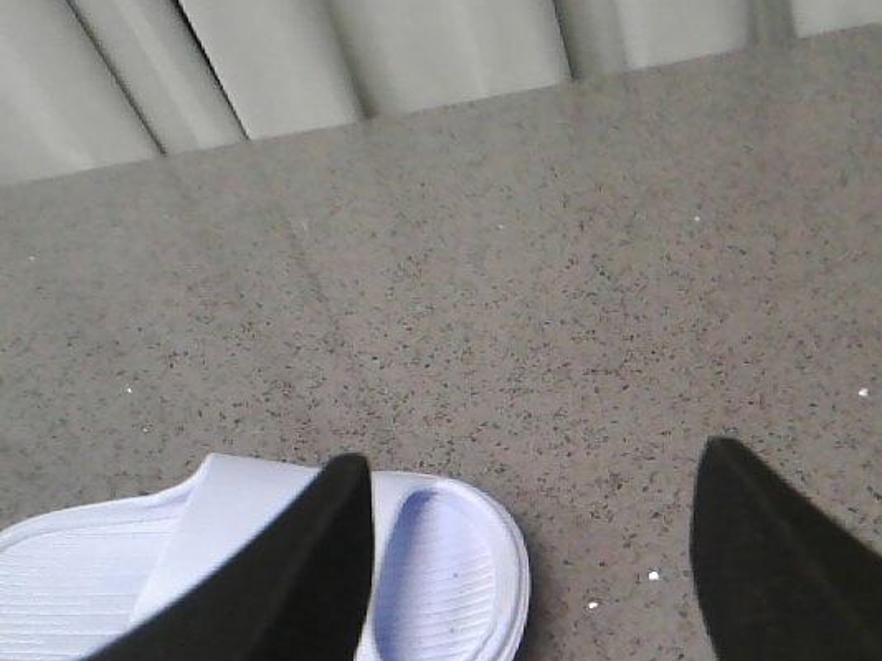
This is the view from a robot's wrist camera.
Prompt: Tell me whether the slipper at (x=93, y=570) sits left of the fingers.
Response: Yes.

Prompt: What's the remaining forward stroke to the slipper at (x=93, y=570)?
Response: 0.173 metres ahead.

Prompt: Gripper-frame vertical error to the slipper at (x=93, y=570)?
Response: You'd move 0.153 metres down.

